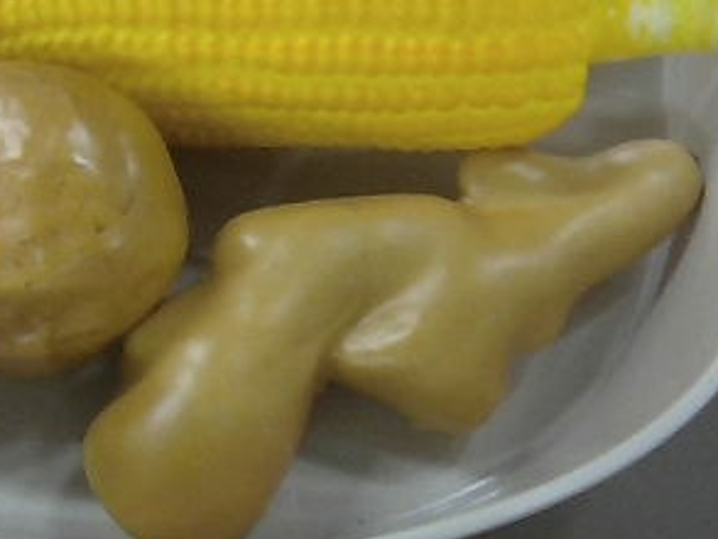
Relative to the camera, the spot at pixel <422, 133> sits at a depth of 8.8 inches.
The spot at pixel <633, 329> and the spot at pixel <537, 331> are 1.0 inches apart.
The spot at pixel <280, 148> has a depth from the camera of 9.0 inches.
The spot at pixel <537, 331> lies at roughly 8.7 inches from the camera.
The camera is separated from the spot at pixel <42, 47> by 8.3 inches.
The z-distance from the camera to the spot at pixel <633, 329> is 9.3 inches.
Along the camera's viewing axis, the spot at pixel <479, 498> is 8.6 inches out.
